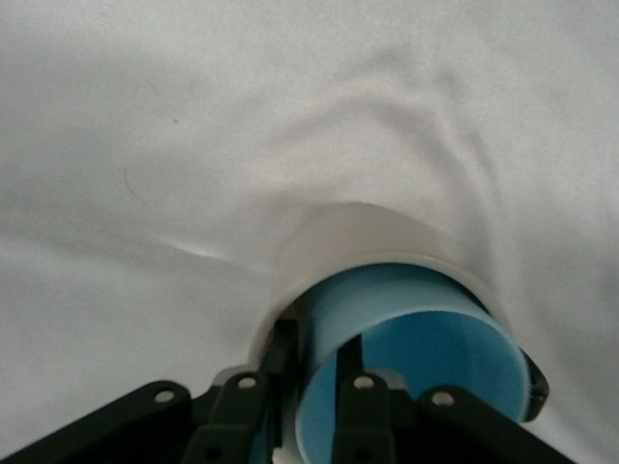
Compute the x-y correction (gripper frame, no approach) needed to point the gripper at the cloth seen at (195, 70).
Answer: Left by 6.0 cm and up by 11.0 cm.
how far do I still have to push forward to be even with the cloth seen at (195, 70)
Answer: About 6.3 cm.
